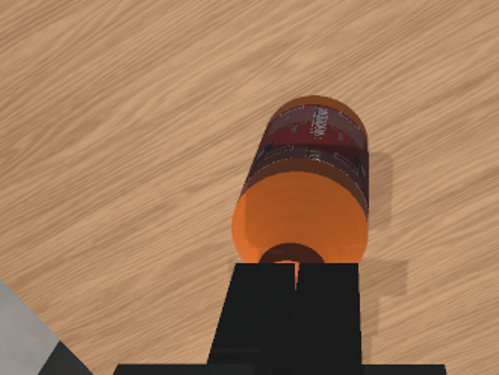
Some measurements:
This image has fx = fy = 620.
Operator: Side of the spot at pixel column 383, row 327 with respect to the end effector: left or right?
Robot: The spot at pixel column 383, row 327? right.
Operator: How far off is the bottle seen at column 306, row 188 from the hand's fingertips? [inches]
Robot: Estimated at 6.2 in.
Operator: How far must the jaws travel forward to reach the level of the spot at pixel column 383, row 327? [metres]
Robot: 0.262 m ahead.
